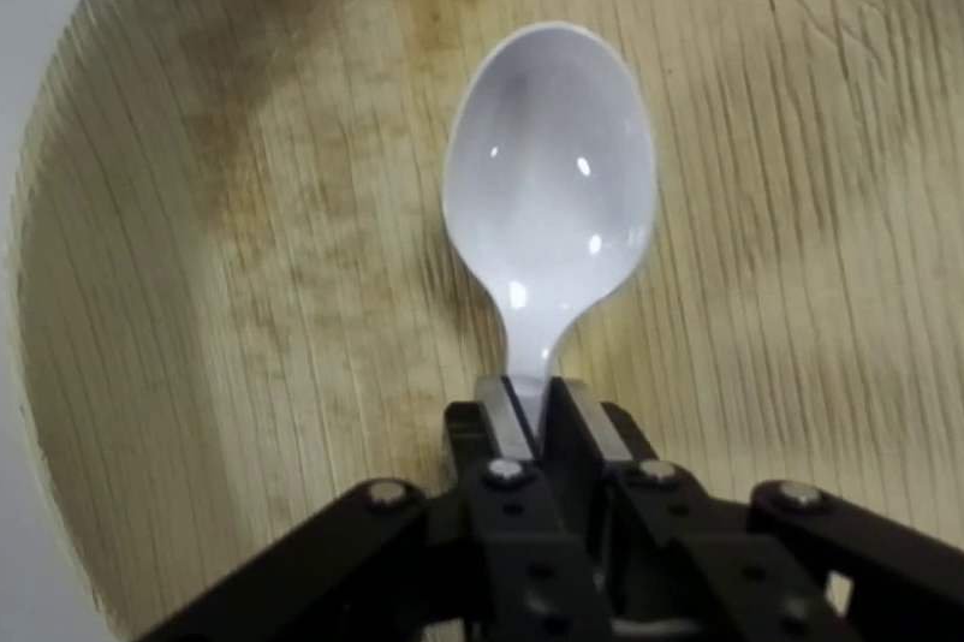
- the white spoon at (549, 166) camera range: 16.7 centimeters
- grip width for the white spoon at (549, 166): 4.1 centimeters
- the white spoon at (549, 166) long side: 6.9 centimeters
